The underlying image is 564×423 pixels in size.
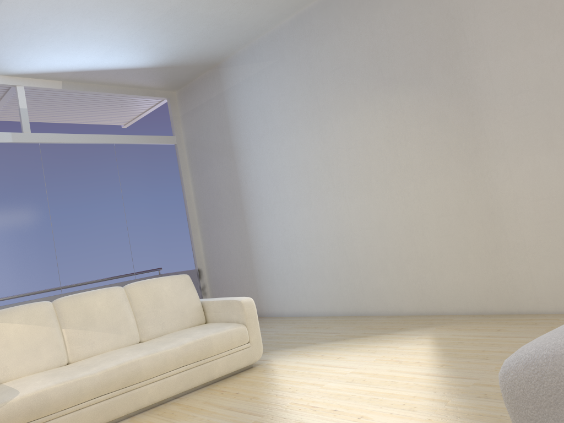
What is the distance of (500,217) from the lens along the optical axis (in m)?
4.26

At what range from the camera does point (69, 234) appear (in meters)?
6.28

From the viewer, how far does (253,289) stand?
6774 mm

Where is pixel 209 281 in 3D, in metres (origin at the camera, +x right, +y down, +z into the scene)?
(-1.12, 1.08, 7.52)

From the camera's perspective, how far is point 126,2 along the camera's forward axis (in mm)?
4854

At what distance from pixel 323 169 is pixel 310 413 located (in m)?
3.35

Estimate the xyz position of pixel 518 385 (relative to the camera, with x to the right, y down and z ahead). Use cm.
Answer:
(27, 20, 56)

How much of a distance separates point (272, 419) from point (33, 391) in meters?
1.43

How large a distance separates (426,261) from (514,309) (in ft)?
2.97

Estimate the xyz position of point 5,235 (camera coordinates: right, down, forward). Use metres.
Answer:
(-3.27, 0.28, 5.78)

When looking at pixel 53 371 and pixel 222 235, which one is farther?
pixel 222 235

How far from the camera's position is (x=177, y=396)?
3534mm

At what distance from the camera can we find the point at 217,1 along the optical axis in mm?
5148

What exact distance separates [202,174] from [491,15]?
14.9ft

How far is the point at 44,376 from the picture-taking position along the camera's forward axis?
3186mm

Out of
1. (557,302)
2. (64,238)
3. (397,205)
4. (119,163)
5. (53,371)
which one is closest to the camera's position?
(53,371)

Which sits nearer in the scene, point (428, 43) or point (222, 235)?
point (428, 43)

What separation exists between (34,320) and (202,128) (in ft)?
14.1

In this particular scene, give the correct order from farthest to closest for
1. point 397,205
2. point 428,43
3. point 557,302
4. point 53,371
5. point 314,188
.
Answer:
point 314,188 > point 397,205 > point 428,43 > point 557,302 > point 53,371

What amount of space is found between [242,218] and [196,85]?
2.17 meters

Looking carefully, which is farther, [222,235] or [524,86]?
[222,235]

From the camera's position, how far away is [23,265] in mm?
5858

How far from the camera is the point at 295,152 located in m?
5.96
